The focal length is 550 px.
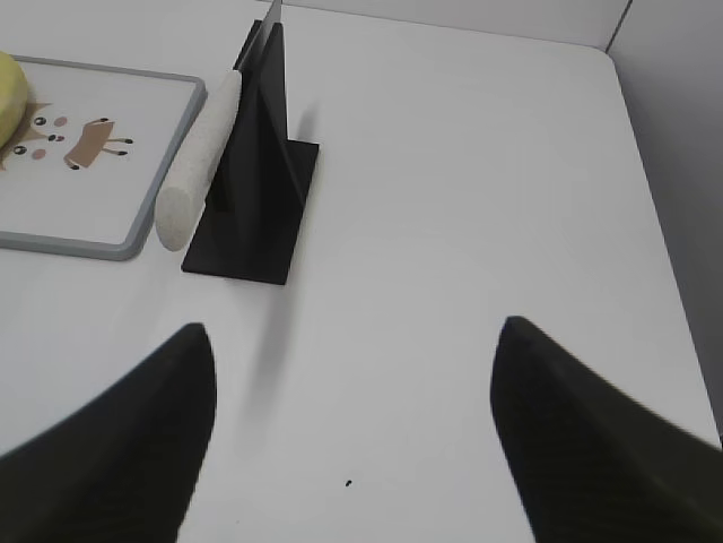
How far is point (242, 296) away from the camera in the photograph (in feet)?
1.32

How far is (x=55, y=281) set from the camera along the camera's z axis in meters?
0.40

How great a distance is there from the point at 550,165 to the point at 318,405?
31.2cm

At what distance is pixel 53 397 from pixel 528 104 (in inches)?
19.18

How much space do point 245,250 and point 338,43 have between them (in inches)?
12.41

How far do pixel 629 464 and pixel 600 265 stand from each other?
407 mm

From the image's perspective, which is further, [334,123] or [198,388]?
[334,123]

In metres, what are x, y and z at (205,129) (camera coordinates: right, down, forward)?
(-0.084, -0.064, 0.294)

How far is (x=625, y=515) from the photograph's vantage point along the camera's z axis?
0.07 meters

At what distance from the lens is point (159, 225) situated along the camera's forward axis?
0.867 ft

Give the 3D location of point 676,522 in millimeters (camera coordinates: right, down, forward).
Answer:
(35, 30, 63)

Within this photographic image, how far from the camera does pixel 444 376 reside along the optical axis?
377mm

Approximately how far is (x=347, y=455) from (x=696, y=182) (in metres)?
0.44

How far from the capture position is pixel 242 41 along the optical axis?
1.968 ft

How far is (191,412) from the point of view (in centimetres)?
10.3

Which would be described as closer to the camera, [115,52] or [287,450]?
[287,450]

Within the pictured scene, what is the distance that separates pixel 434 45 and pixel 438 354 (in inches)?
15.07

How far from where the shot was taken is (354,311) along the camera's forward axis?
40.2cm

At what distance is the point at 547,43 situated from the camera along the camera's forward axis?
2.102 feet

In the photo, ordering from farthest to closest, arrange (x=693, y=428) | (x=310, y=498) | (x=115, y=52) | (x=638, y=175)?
(x=115, y=52)
(x=638, y=175)
(x=693, y=428)
(x=310, y=498)

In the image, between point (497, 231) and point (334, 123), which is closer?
point (497, 231)

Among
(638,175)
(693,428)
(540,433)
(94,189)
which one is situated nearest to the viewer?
(540,433)

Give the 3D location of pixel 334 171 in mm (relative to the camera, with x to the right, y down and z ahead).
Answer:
(-25, -70, 489)
